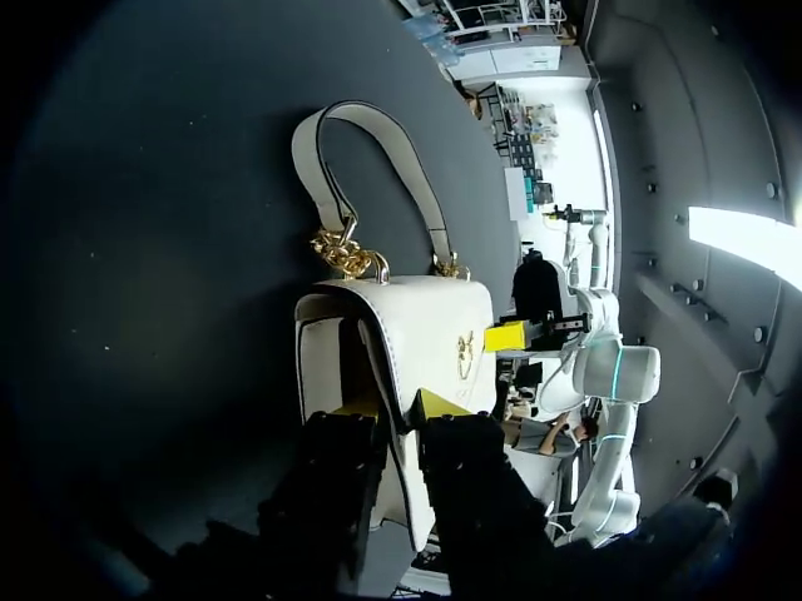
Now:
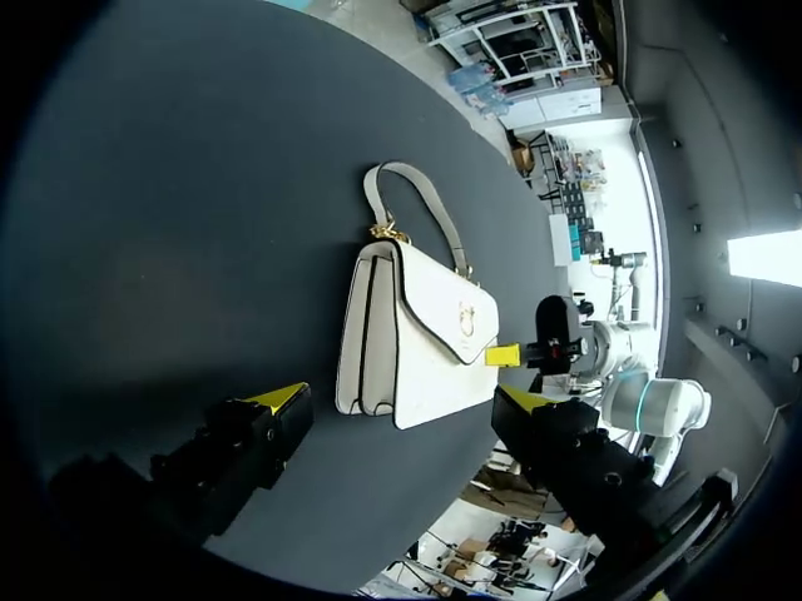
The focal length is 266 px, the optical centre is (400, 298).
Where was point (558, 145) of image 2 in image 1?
[508, 97]
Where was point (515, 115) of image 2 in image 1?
[465, 66]
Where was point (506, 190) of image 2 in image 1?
[473, 144]
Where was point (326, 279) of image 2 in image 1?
[240, 357]
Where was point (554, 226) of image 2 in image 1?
[510, 179]
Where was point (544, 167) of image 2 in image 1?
[492, 118]
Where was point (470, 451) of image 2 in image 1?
hidden
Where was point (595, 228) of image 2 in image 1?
[544, 179]
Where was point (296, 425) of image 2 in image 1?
on the gripper
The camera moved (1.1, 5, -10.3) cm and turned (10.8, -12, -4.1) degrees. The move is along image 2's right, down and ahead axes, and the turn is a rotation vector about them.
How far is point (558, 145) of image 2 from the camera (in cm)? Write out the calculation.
Match in image 1: (508, 97)
Lens distortion: too large to triangulate
Depth by eye ≈ 405.4 cm
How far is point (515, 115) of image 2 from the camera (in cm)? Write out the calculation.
Match in image 1: (465, 66)
Lens distortion: too large to triangulate
Depth by eye ≈ 362.0 cm
